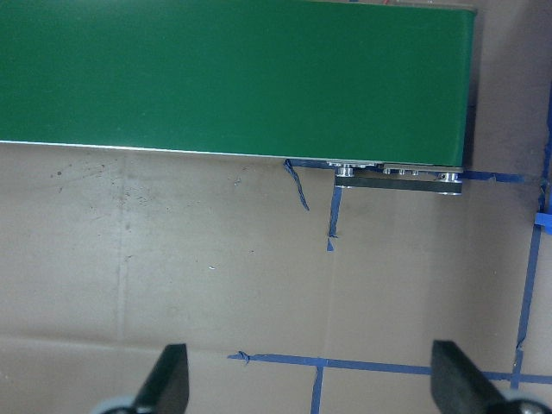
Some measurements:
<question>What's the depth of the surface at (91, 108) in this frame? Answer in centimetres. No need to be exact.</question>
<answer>About 40 centimetres.</answer>
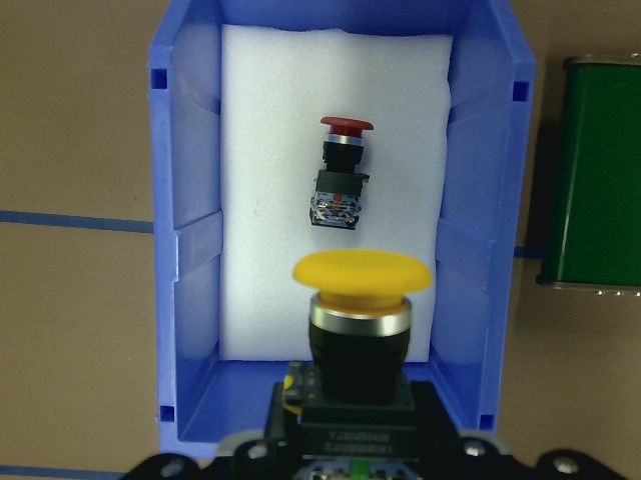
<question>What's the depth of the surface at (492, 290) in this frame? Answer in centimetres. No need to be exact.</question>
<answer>About 28 centimetres.</answer>
